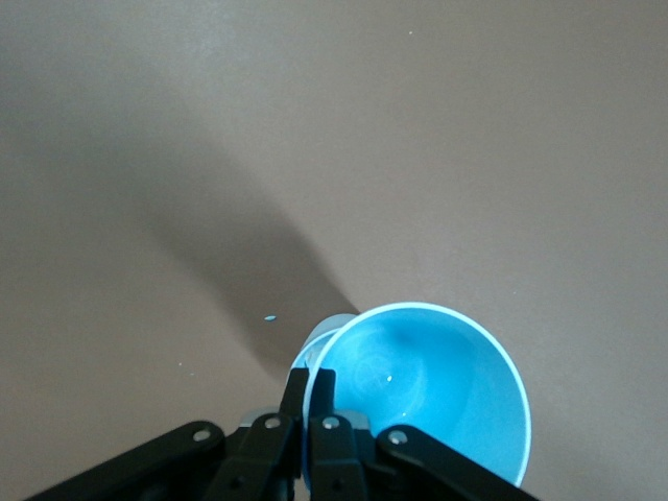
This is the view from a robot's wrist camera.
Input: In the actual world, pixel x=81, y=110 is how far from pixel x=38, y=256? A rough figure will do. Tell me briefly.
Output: Estimated: 11 cm.
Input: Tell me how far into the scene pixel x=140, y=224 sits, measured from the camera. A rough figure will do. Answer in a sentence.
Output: I'd estimate 28 cm.
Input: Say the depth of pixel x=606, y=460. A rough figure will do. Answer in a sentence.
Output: I'd say 31 cm.
